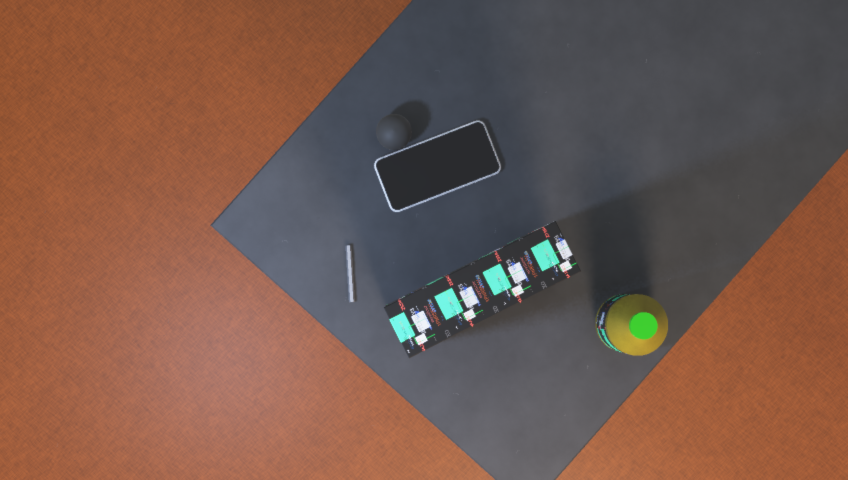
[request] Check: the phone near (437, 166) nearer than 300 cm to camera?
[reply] yes
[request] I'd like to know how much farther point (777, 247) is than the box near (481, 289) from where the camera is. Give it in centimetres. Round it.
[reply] 122
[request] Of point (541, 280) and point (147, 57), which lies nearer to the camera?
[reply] point (541, 280)
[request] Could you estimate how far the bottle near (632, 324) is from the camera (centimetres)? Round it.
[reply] 184
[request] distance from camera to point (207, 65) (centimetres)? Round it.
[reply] 294
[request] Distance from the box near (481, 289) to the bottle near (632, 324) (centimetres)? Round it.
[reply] 21
